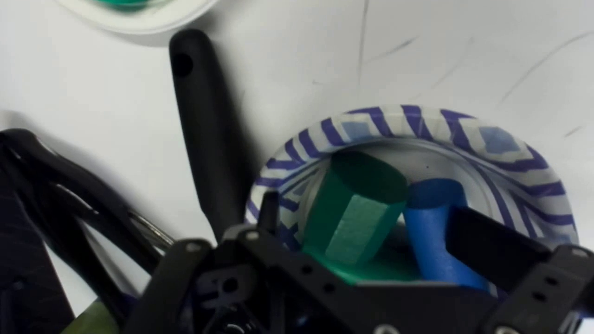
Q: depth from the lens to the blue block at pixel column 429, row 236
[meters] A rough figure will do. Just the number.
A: 0.15
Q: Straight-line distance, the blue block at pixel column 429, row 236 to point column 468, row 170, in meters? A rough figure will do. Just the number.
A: 0.04
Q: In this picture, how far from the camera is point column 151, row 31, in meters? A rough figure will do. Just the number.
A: 0.17
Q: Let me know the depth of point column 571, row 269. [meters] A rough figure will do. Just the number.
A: 0.10
